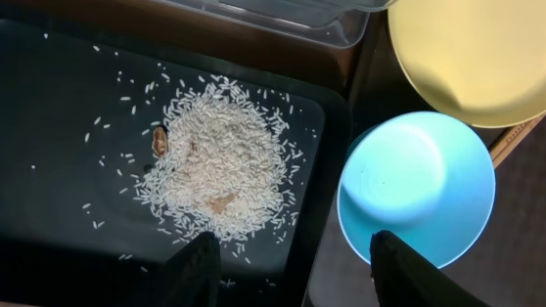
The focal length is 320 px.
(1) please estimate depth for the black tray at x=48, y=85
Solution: 8.9 inches
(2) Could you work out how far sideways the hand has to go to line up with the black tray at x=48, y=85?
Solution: left 6.9 inches
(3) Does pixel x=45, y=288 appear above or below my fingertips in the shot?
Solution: below
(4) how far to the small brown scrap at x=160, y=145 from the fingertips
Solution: 7.0 inches
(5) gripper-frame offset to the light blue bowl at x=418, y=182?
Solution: right 4.2 inches, down 3.3 inches, forward 6.1 inches
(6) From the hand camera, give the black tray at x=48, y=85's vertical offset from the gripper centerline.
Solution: up 0.2 inches
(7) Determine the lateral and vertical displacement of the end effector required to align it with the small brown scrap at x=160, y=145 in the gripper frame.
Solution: left 3.9 inches, down 1.6 inches
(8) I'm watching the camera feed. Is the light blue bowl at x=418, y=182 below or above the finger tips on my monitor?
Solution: above
